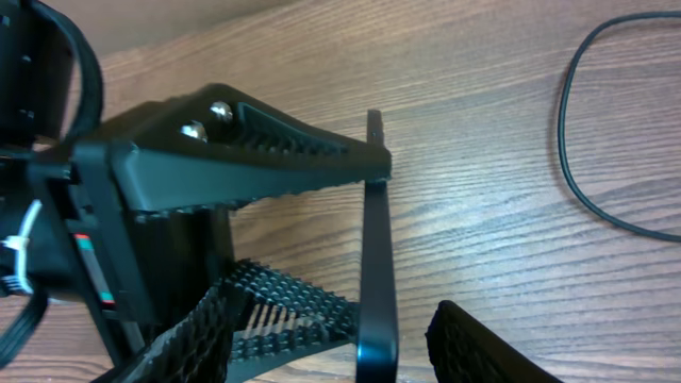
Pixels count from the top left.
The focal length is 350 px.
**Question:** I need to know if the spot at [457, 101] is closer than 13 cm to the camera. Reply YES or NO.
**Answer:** NO

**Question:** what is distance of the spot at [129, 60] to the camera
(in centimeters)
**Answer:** 46 cm

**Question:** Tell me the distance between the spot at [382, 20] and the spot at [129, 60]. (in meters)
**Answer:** 0.34 m

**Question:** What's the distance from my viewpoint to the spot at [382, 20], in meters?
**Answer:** 0.36 m

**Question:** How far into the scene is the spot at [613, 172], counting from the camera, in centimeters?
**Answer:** 26 cm

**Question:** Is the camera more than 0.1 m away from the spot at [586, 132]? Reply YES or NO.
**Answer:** YES

